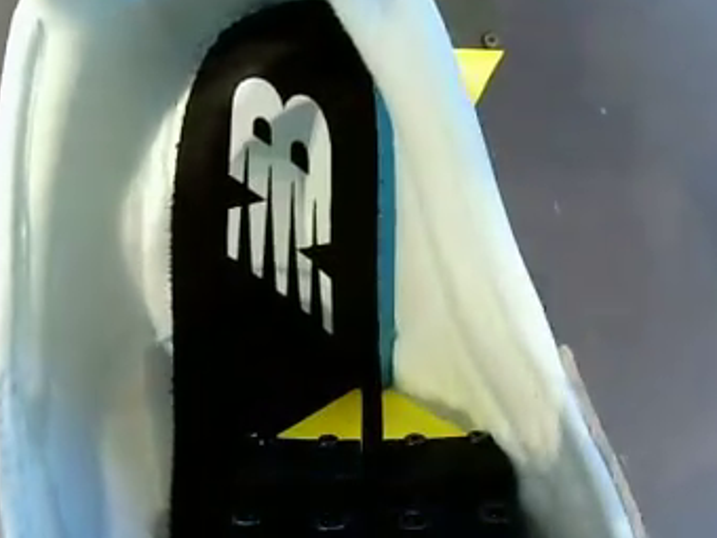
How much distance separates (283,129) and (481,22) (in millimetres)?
53

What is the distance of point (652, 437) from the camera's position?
15.0 centimetres

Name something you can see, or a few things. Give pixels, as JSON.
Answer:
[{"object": "black insole", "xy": [230, 397]}, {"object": "shoe", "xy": [83, 231]}]

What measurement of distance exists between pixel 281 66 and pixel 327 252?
0.047 meters

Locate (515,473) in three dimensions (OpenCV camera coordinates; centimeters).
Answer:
(3.0, 4.1, 7.7)

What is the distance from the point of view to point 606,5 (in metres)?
0.139

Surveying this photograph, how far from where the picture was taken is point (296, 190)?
0.339 ft

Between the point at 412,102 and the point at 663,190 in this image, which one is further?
the point at 663,190

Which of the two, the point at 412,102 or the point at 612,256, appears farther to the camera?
the point at 612,256

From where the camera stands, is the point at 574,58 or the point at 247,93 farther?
the point at 574,58

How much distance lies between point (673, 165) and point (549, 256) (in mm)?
71

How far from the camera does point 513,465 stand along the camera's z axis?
79 mm

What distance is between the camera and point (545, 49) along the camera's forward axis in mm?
140

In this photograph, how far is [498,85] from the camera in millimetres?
140

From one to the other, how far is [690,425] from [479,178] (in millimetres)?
179

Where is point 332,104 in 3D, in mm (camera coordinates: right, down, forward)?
(-6, -39, 101)

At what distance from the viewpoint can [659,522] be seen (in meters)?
0.153

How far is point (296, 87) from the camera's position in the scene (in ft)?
0.326
